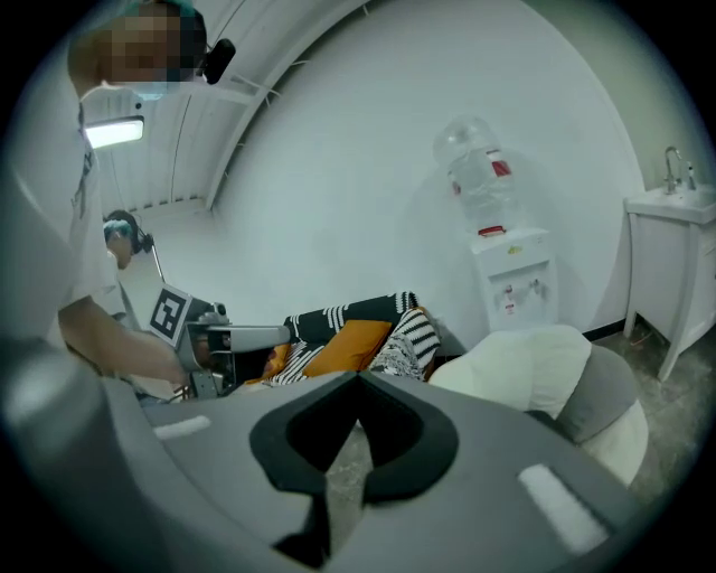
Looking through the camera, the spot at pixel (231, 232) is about 7 ft away.
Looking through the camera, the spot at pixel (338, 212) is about 4 ft away.
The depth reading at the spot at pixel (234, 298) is 8 ft.
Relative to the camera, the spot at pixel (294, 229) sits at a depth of 4 ft.
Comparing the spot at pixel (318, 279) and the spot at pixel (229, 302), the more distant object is the spot at pixel (229, 302).
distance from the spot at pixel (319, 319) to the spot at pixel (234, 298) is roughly 6 ft
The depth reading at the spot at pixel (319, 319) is 5 ft.
